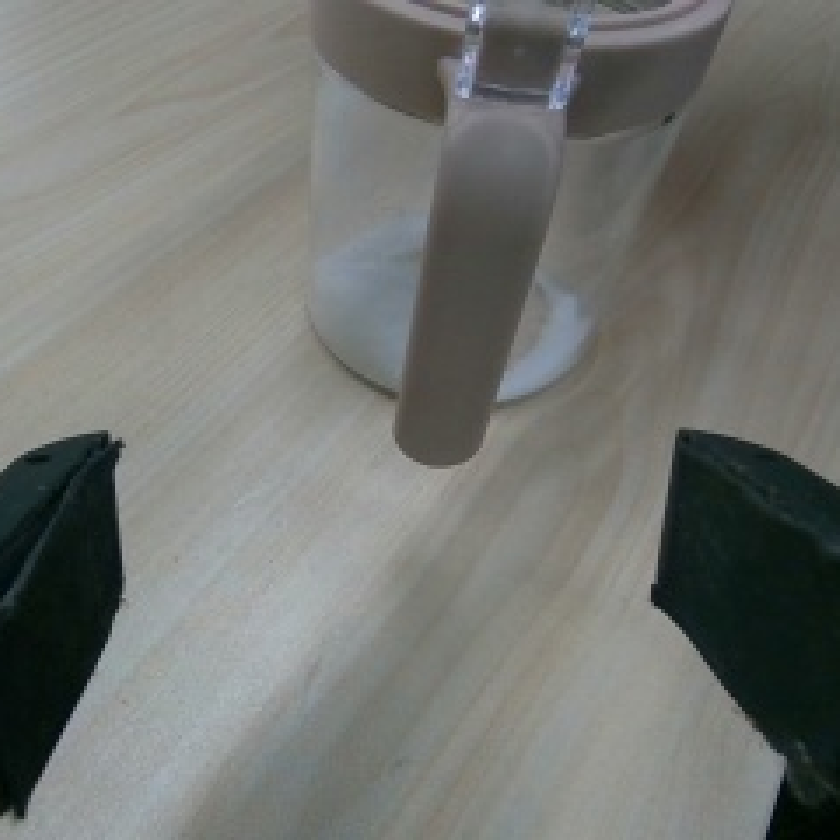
**Question:** Grasp planning: width of the tan handle located at (x=505, y=138), in centimeters? Use a full sentence.
**Answer:** To fit around the tan handle located at (x=505, y=138), the fingers should spread 1.7 cm.

**Question:** Estimate depth: the tan handle located at (x=505, y=138). (in centimeters) Use a full sentence.
**Answer:** Relative to the camera, the tan handle located at (x=505, y=138) sits at a depth of 11.1 cm.

